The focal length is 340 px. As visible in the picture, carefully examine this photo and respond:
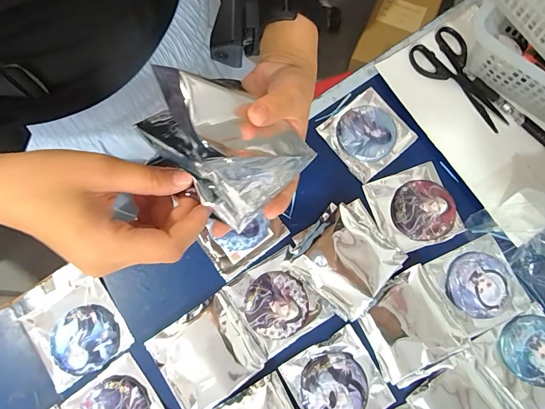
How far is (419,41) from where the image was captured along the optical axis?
45.6 centimetres

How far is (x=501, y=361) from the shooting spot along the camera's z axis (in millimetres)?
385

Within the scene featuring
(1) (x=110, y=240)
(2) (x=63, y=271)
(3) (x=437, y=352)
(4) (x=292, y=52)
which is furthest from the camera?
(2) (x=63, y=271)

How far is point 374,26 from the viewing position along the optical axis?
3.755 ft

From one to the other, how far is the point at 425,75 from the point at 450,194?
0.16 metres

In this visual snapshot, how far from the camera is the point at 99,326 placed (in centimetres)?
40.0

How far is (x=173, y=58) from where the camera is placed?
0.33m

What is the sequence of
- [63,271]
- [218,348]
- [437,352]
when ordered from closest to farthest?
1. [437,352]
2. [218,348]
3. [63,271]

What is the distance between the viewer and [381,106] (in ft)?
1.45

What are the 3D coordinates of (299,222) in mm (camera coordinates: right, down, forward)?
(33, 22, 418)

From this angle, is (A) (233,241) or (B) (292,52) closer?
(B) (292,52)

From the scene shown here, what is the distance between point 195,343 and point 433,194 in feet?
1.07

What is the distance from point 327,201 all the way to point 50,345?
1.179ft

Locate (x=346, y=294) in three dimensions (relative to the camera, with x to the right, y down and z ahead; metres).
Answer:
(0.080, 0.097, 0.365)

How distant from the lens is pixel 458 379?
371mm

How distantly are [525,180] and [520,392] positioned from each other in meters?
0.25

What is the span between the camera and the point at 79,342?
395 millimetres

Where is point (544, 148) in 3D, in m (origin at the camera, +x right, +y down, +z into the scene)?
(0.345, -0.070, 0.421)

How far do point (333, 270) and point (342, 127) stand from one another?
0.592 feet

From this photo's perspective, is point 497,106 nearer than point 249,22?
No

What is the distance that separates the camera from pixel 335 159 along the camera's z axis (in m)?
0.43

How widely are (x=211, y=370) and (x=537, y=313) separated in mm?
378
